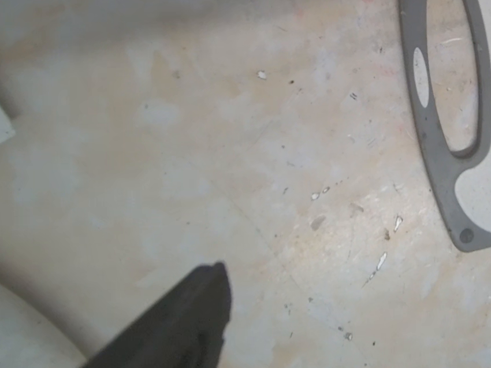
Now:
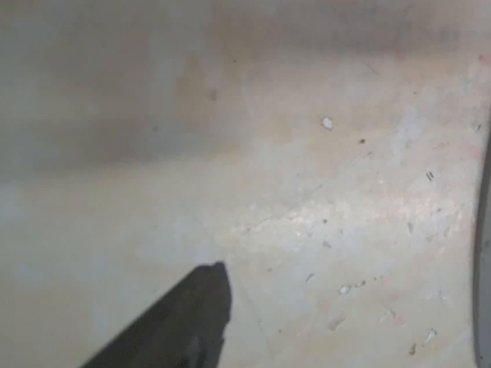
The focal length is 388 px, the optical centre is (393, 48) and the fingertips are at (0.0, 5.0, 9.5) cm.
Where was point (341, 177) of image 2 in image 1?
[284, 112]
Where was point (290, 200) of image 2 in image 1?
[252, 136]
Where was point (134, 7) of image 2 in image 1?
[111, 31]
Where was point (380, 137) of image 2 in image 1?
[304, 76]
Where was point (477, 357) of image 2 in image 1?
[448, 231]
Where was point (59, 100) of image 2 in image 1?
[83, 102]
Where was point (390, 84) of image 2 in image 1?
[299, 35]
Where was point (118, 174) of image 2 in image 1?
[131, 142]
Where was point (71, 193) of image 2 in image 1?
[107, 161]
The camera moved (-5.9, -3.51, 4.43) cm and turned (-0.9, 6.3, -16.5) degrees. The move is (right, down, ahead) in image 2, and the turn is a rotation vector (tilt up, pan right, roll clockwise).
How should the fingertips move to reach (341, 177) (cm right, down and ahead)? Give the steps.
In image 1: (284, 112)
Lens distortion: small
Without the rotation = (284, 112) rotated by (0.9, -6.3, 16.5) degrees = (224, 67)
Shift in x = 224 - 341 = -117 px
Pixels from centre = 224 - 393 = -169 px
Depth = (focal length * move right - pixels from centre * move ahead) / shift = (388 * (-5.9) - (-169) * 4.43) / (-117) = (-2289.2 - (-748.67)) / (-117) = -1540.53 / (-117) = 13.2 cm
Right of the camera: about -1.8 cm
Down from the camera: about 4.1 cm
From the fingertips = (right, down, depth) - fingertips = (-1.8, 4.1, 13.2) - (0.0, 5.0, 9.5) = (-1.8, -0.9, 3.7) cm
Would the fingertips close on that exact spot? no
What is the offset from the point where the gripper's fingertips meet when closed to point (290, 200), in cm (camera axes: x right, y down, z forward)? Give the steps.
In image 1: (252, 136)
Lens distortion: small
Without the rotation = (252, 136) rotated by (0.9, -6.3, 16.5) degrees = (183, 82)
Shift in y = 82 - 200 = -118 px
Pixels from centre = 82 - 48 = 34 px
Depth = (focal length * move down - pixels from centre * move ahead) / shift = (388 * (-3.51) - 34 * 4.43) / (-118) = (-1361.88 - 150.62) / (-118) = -1512.5 / (-118) = 12.8 cm
Right of the camera: about -3.4 cm
Down from the camera: about 4.7 cm
From the fingertips = (right, down, depth) - fingertips = (-3.4, 4.7, 12.8) - (0.0, 5.0, 9.5) = (-3.4, -0.3, 3.3) cm
Would the fingertips close on that exact spot? no
